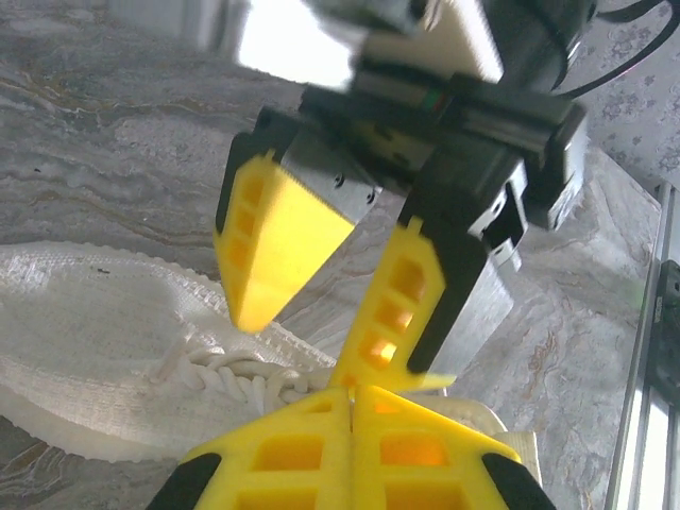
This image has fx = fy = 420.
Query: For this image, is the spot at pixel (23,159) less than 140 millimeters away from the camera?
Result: No
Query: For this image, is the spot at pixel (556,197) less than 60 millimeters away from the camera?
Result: No
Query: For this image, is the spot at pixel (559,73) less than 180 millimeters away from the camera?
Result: Yes
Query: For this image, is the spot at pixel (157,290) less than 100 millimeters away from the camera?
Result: No
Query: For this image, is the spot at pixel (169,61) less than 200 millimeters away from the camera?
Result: No
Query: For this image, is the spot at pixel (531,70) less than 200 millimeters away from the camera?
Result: Yes
